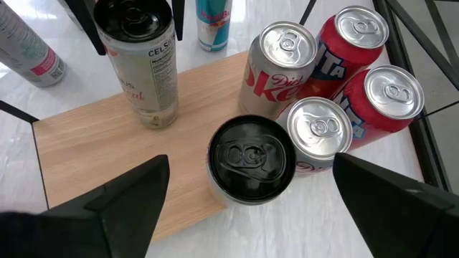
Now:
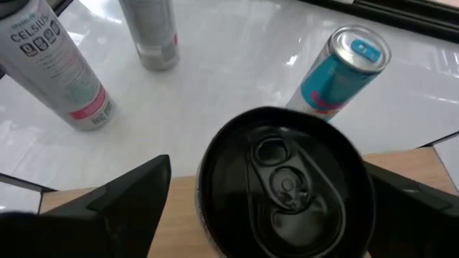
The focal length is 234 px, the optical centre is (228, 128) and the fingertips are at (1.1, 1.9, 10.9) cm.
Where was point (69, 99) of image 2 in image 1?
[26, 56]
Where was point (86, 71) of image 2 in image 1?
[31, 33]
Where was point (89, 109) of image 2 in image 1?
[45, 64]
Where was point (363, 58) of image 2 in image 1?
out of view
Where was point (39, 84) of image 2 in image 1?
[0, 45]
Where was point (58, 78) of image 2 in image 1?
[12, 38]
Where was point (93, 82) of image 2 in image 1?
[40, 41]
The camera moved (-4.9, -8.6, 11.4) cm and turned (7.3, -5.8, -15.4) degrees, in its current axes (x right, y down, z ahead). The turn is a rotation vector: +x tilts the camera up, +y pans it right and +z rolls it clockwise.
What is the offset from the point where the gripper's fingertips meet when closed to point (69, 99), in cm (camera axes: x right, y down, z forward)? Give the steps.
Same point in image 1: (26, 56)
Lens distortion: small
Corrected for the turn = (26, 56) rotated by (-7.3, 5.8, 15.4) degrees = (90, 49)
Shift in y = 49 − 99 = -50 px
Pixels from centre = 49 − 128 = -79 px
Depth = (focal length × move down − pixels from centre × move ahead) / shift = (234 × (-8.6) − (-79) × 11.4) / (-50) = (-2012.4 − (-900.6)) / (-50) = -1111.8 / (-50) = 22.2 cm
Right of the camera ≈ -15.3 cm
Down from the camera ≈ -2.8 cm
From the fingertips = (right, down, depth) − fingertips = (-15.3, -2.8, 22.2) − (1.1, 1.9, 10.9) = (-16.4, -4.7, 11.3) cm
If I closed now, would that point be between the fingertips? no
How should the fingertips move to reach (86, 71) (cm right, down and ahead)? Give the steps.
Same point in image 1: (31, 33)
Lens distortion: small
Corrected for the turn = (31, 33) rotated by (-7.3, 5.8, 15.4) degrees = (101, 31)
Shift in y = 31 − 71 = -40 px
Pixels from centre = 31 − 128 = -97 px
Depth = (focal length × move down − pixels from centre × move ahead) / shift = (234 × (-8.6) − (-97) × 11.4) / (-40) = (-2012.4 − (-1105.8)) / (-40) = -906.6 / (-40) = 22.7 cm
Right of the camera ≈ -13.9 cm
Down from the camera ≈ -5.6 cm
From the fingertips = (right, down, depth) − fingertips = (-13.9, -5.6, 22.7) − (1.1, 1.9, 10.9) = (-15.0, -7.5, 11.8) cm
If I closed now, would that point be between the fingertips? no
